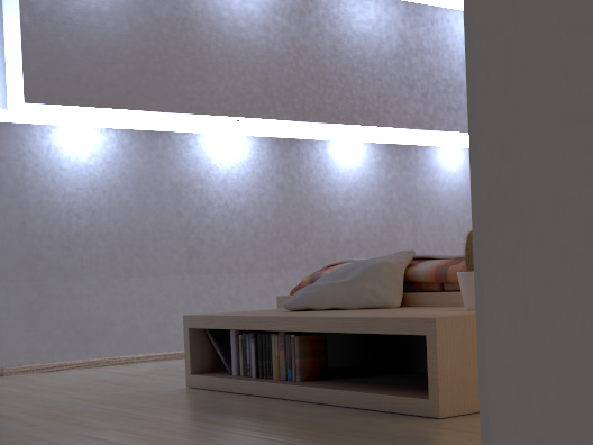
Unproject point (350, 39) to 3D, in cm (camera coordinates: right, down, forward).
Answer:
(34, -113, 633)

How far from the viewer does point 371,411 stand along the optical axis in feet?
10.4

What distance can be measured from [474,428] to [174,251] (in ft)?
10.5

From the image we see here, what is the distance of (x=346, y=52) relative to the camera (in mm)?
6300

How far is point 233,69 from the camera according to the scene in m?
5.78

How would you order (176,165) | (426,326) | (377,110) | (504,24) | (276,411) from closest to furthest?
(504,24)
(426,326)
(276,411)
(176,165)
(377,110)

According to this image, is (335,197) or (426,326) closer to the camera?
(426,326)

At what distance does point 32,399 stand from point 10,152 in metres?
1.68

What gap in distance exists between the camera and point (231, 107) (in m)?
5.76

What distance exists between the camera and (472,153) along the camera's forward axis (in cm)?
109

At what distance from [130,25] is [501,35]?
4511 millimetres

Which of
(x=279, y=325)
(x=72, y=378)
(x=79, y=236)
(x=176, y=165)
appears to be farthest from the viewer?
(x=176, y=165)

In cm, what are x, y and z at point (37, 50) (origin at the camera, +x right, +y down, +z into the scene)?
(-131, -87, 507)

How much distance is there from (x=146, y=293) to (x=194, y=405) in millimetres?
2103

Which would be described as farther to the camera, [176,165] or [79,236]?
[176,165]

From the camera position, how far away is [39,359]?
17.0 feet

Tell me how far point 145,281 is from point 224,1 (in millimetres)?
1654

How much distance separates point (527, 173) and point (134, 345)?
15.1 ft

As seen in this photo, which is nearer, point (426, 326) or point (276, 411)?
point (426, 326)

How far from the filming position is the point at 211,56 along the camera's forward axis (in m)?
5.70

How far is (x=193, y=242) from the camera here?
19.0 feet

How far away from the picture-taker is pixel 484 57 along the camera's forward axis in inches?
43.1

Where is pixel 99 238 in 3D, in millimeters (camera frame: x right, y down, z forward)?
(-1079, 90, 5436)
